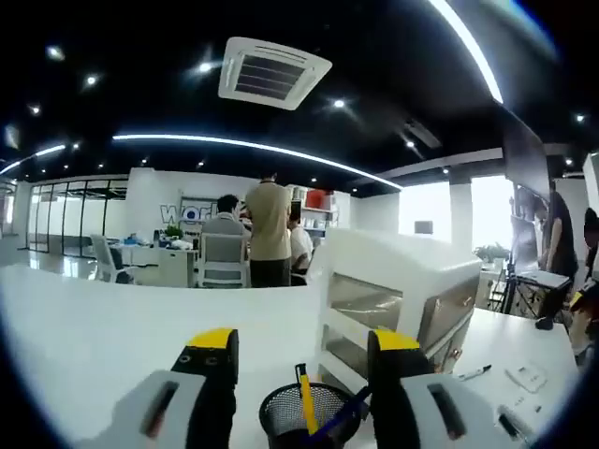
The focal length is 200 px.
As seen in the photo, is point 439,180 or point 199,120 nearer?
point 199,120

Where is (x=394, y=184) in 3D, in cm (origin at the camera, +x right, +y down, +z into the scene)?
(247.7, -144.6, 481.9)

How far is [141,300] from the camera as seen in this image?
0.47 metres

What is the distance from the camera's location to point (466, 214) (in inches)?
132.90

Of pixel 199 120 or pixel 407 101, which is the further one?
pixel 199 120

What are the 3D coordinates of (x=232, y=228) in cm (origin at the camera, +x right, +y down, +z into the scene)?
(-67.0, -9.0, 180.2)

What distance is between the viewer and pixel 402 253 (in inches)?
5.76

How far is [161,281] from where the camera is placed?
1961 millimetres

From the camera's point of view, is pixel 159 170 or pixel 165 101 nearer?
pixel 165 101

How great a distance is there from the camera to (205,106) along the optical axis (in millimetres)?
2096

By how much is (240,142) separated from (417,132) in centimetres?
309.4

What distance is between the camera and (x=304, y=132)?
10.421 feet

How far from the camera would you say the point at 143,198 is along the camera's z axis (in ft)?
11.09

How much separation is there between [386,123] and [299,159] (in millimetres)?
2219

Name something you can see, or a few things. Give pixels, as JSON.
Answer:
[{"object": "marker", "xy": [475, 374]}, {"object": "black mesh pen cup", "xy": [309, 418]}, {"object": "blue pen", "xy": [343, 416]}, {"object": "yellow pen", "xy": [306, 398]}]

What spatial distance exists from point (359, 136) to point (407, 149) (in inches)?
42.99

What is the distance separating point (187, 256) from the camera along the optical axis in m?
2.12

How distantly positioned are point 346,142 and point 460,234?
327.3cm
